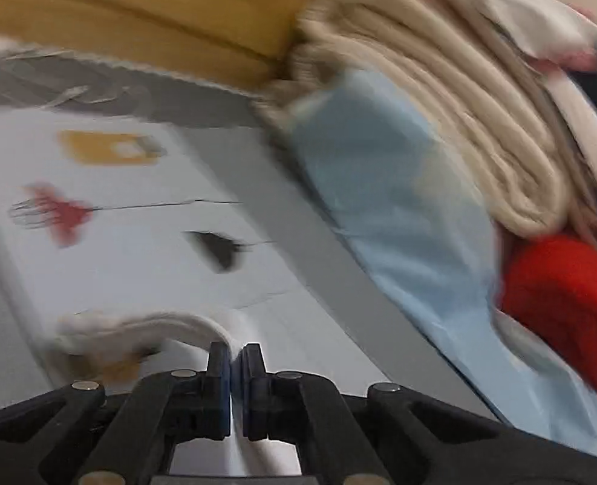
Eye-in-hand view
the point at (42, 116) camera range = 16.8 inches
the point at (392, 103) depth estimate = 24.3 inches
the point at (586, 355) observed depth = 22.9 inches
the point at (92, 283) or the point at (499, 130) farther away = the point at (499, 130)
